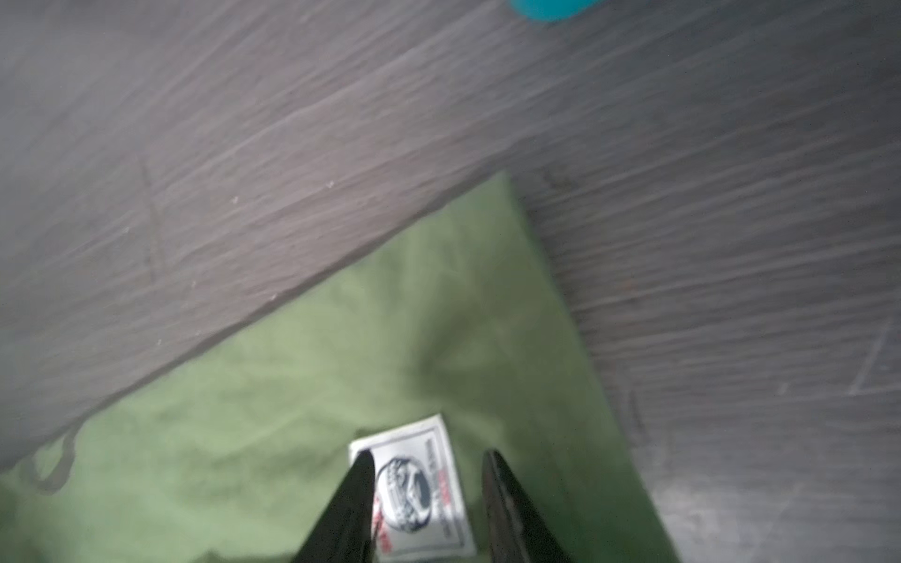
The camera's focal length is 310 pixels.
How far should the end effector advance along its axis to be level with the small white label?
0.3 inches
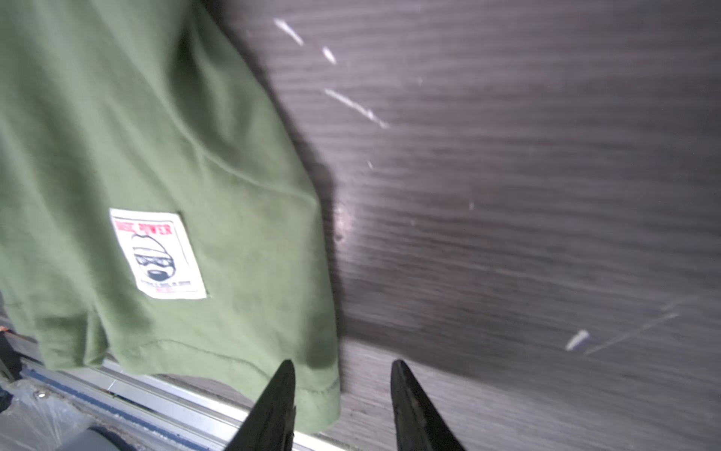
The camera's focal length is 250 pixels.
How far should the end effector advance along its axis to be level with the small white label?
Options: 1.7 inches | 0.9 inches
0.9 inches
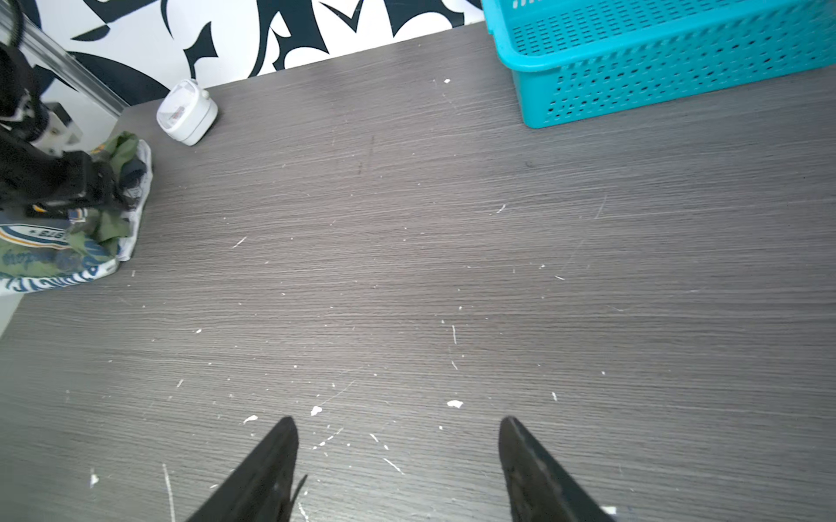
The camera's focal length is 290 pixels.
How far should the end effector advance along its axis to be level with the teal basket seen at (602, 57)?
Options: 9.1 inches | 6.2 inches
9.1 inches
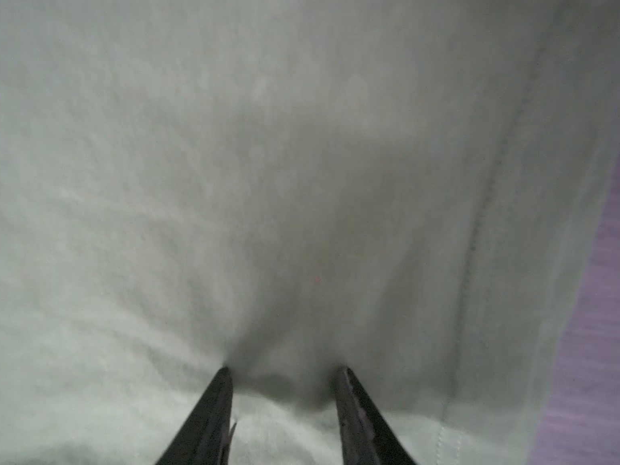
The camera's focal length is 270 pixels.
How far should the end effector advance along its axis to be level with the cloth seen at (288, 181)?
0.5 inches
